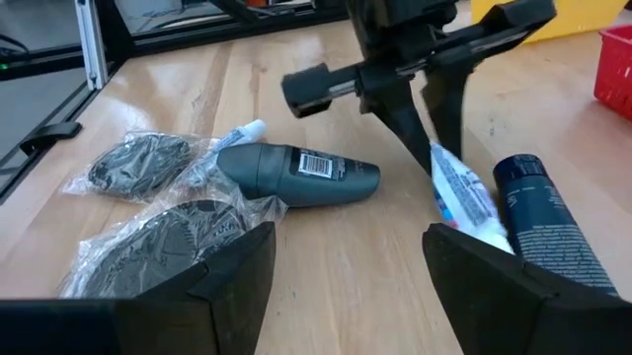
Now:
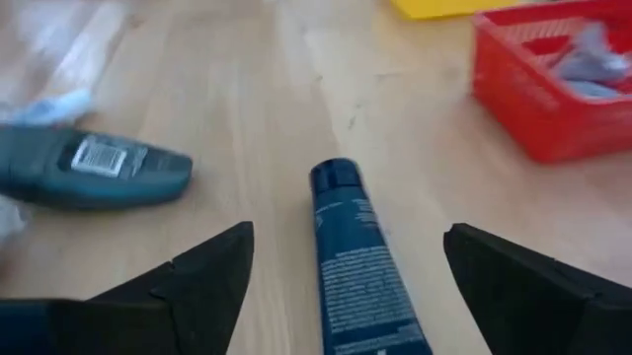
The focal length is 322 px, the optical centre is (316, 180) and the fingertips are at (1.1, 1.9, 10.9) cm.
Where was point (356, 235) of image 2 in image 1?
[549, 214]
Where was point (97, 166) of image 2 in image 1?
[315, 171]
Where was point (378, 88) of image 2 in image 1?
[505, 104]
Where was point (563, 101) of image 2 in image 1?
out of view
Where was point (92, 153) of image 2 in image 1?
[310, 162]
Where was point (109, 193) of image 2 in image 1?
[325, 193]
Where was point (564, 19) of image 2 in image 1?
out of view
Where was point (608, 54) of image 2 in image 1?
out of view
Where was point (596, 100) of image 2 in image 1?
out of view
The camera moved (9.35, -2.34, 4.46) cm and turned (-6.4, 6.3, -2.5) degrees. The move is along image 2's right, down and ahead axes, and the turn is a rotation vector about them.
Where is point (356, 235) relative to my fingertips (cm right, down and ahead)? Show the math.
Match in image 1: (549, 214)
Lens distortion: small
Without the rotation = (549, 214) rotated by (6.4, -6.3, 2.5) degrees = (497, 185)
Parallax in x = 497 - 356 = 141 px
Pixels from centre = 497 - 316 = 181 px
Depth = (focal length * move right - pixels from centre * move ahead) / parallax = (322 * 9.35 - 181 * 4.46) / 141 = (3010.7 - 807.26) / 141 = 2203.44 / 141 = 15.6 cm
Right of the camera = (x - centre x) * depth / focal length = (356 - 316) * 15.6 / 322 = 1.9 cm
Down from the camera = (y - centre y) * depth / focal length = (235 - 180) * 15.6 / 322 = 2.7 cm
Offset = (right, down, depth) - fingertips = (1.9, 2.7, 15.6) - (1.1, 1.9, 10.9) = (0.8, 0.8, 4.7) cm
Between the fingers? no
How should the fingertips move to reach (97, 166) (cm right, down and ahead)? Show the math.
Match in image 1: (315, 171)
Lens distortion: small
Without the rotation = (315, 171) rotated by (6.4, -6.3, 2.5) degrees = (280, 134)
Parallax in x = 280 - 97 = 183 px
Pixels from centre = 280 - 316 = -36 px
Depth = (focal length * move right - pixels from centre * move ahead) / parallax = (322 * 9.35 - (-36) * 4.46) / 183 = (3010.7 - (-160.56)) / 183 = 3171.26 / 183 = 17.3 cm
Right of the camera = (x - centre x) * depth / focal length = (97 - 316) * 17.3 / 322 = -11.8 cm
Down from the camera = (y - centre y) * depth / focal length = (166 - 180) * 17.3 / 322 = -0.8 cm
Offset = (right, down, depth) - fingertips = (-11.8, -0.8, 17.3) - (1.1, 1.9, 10.9) = (-12.9, -2.7, 6.4) cm
Between the fingers? no
